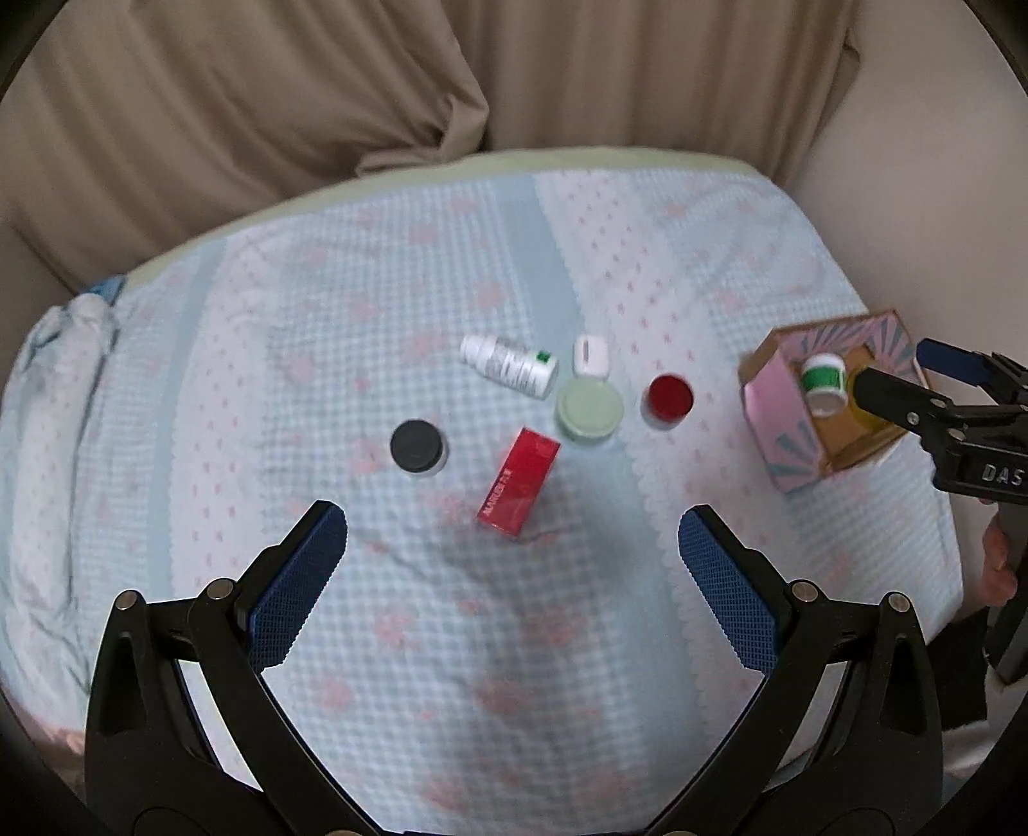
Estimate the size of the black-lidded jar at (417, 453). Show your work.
Actual size ≈ 5.2 cm
Edge pixels: (417, 419), (417, 473)
Size in the image = 473 - 419 = 54 px
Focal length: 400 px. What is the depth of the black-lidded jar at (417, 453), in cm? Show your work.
Distance from the camera = focal length × actual size / size in the image = 400 × 5.2 / 54 = 38.5 cm
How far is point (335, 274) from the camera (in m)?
0.499
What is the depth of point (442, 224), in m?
0.536
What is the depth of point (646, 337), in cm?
45.2
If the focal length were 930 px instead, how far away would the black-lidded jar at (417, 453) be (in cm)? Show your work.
Distance from the camera = focal length × actual size / size in the image = 930 × 5.2 / 54 = 89.6 cm
